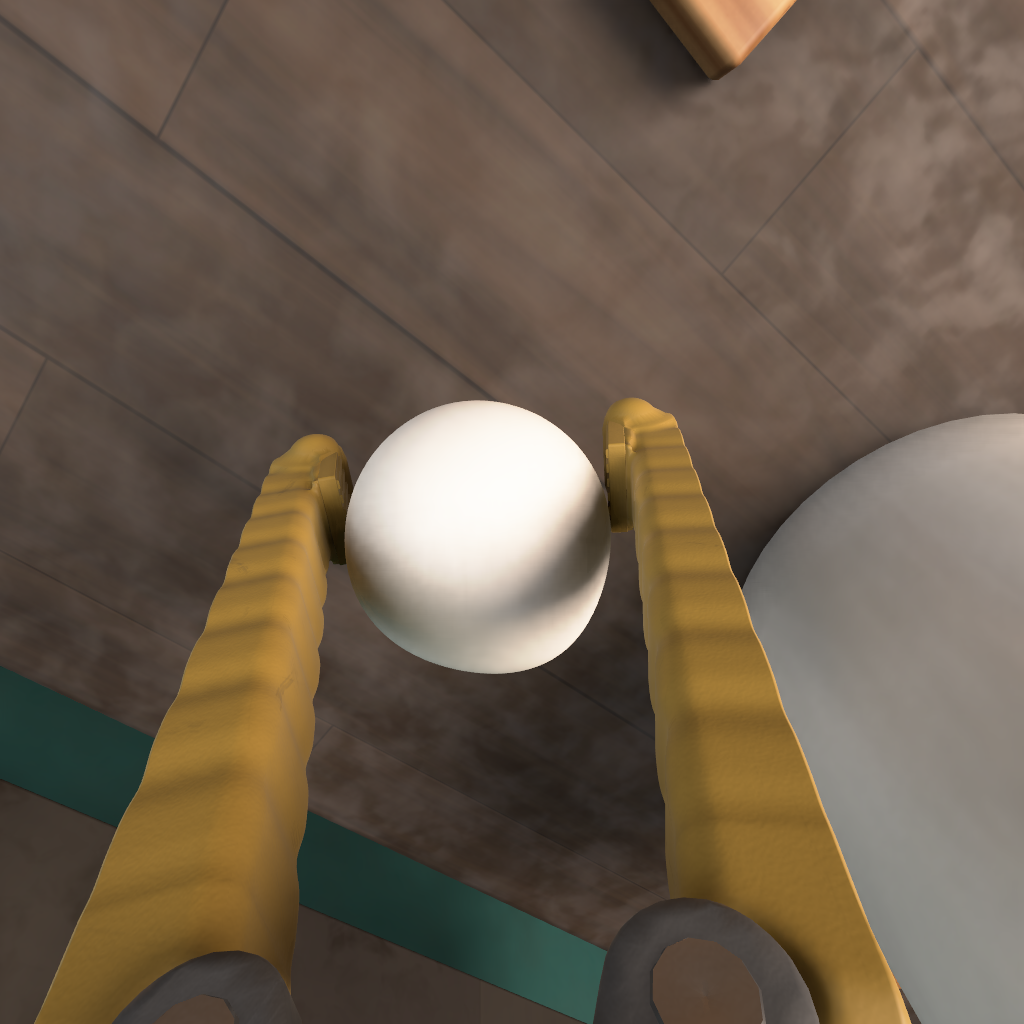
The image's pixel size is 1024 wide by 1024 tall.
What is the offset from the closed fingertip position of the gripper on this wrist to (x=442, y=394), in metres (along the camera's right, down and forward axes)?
(-0.027, -0.050, 0.108)

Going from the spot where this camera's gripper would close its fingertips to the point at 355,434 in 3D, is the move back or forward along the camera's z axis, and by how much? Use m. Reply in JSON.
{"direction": "forward", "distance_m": 0.115}

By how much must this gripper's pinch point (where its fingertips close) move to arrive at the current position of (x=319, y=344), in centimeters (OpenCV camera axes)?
(-9.2, -7.5, 9.4)

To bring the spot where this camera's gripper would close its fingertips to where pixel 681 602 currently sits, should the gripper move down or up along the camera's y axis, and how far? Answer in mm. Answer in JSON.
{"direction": "down", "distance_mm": 34}

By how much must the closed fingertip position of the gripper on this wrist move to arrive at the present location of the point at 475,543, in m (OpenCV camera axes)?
(0.004, 0.025, -0.076)

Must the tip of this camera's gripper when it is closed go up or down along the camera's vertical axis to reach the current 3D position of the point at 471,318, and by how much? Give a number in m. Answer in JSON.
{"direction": "up", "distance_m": 0.089}

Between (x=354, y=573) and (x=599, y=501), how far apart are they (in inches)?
3.05

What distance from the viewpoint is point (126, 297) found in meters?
0.312

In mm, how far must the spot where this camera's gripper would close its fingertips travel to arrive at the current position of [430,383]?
124

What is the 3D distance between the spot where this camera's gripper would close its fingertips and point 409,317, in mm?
134

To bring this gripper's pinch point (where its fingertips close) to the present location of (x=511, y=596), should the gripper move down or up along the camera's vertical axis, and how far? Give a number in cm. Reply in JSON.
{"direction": "down", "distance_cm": 3.9}

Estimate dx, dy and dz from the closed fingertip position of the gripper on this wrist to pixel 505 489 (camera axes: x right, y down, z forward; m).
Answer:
(0.011, 0.011, -0.071)

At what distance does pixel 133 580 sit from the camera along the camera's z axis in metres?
0.379

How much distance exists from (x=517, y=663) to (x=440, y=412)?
0.260 ft

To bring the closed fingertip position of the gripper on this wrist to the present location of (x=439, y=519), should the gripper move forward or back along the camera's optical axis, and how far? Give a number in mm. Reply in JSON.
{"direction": "back", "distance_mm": 75}

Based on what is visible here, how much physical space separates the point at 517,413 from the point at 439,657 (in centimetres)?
7.7

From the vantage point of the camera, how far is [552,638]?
0.566 feet

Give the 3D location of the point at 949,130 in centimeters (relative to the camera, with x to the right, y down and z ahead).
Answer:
(22.0, -19.2, 30.0)

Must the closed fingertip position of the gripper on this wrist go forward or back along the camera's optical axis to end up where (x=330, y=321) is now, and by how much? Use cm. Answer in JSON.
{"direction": "forward", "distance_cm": 8.9}

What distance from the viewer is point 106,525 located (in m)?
0.363
